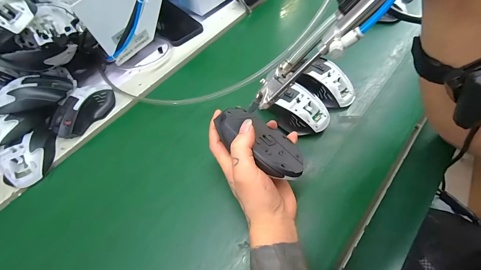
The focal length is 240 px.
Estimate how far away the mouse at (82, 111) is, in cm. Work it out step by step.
Opposite edges: (53, 132), (110, 87)
Actual size ≈ 12.2 cm
Apparent size = √((110 - 53)² + (132 - 87)²) = 73 px
Distance from the camera = focal length × actual size / apparent size = 240 × 12.2 / 73 = 40.1 cm
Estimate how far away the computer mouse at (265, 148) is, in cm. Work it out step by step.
Opposite edges: (215, 118), (302, 173)
Actual size ≈ 12.2 cm
Apparent size = √((302 - 215)² + (173 - 118)²) = 103 px
Distance from the camera = focal length × actual size / apparent size = 240 × 12.2 / 103 = 28.4 cm
